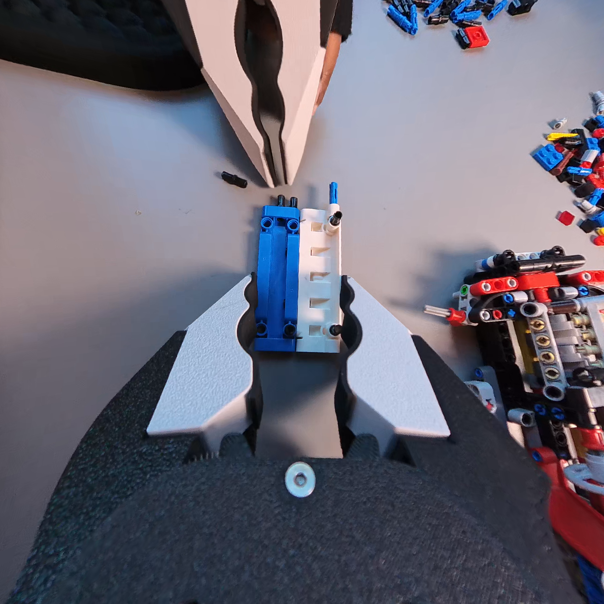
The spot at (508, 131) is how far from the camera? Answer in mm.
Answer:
197 mm
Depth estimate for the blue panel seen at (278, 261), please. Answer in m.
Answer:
0.155 m
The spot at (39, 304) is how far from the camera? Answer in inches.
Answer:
5.5 in
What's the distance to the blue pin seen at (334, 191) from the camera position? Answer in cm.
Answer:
15.7 cm
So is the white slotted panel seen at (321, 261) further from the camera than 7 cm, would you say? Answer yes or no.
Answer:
yes
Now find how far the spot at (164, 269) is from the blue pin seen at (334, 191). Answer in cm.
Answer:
11.3 cm
